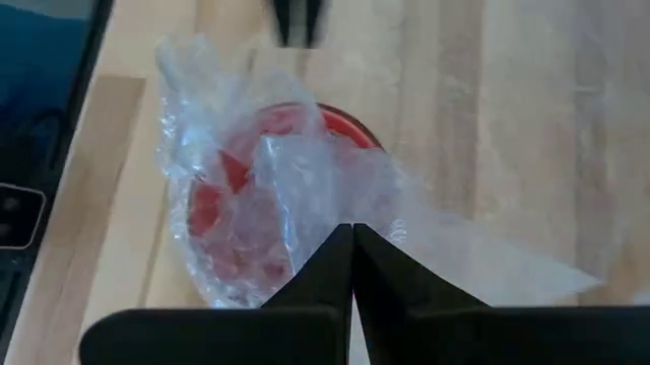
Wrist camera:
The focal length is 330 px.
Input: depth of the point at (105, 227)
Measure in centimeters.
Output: Around 24.2 cm.
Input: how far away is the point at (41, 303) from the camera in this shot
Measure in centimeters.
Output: It's roughly 23.1 cm from the lens.
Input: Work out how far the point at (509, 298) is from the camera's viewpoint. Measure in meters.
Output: Its depth is about 0.212 m.
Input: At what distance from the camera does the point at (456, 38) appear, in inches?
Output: I'd say 10.1 in.
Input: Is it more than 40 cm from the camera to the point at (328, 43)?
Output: no
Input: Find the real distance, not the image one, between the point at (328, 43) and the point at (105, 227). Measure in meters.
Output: Roughly 0.221 m.
